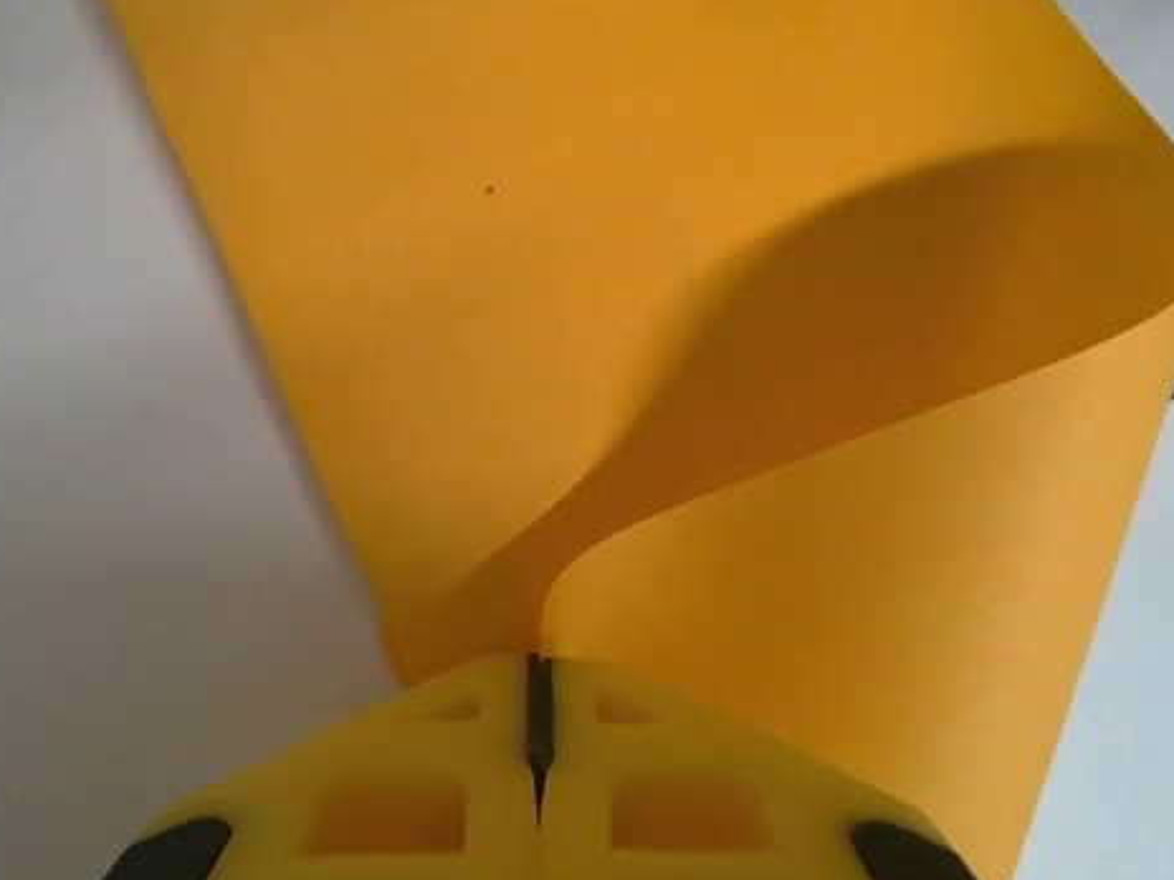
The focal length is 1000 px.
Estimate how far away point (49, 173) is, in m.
0.09
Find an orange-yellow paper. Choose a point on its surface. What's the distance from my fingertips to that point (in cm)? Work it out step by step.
Where the fingertips would meet: pixel (541, 709), depth ≈ 9.4 cm
Orange-yellow paper: pixel (719, 287), depth ≈ 10.3 cm
Ahead = object depth - fingertip depth = 10.3 - 9.4 = 0.9 cm
Right of the fingertips ≈ 1.8 cm
Down from the fingertips ≈ -4.0 cm
Total distance = √(ahead² + right² + down²) = √(0.9² + 1.8² + (-4.0)²) = 4.5 cm
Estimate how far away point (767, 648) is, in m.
0.10
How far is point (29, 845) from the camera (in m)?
0.09
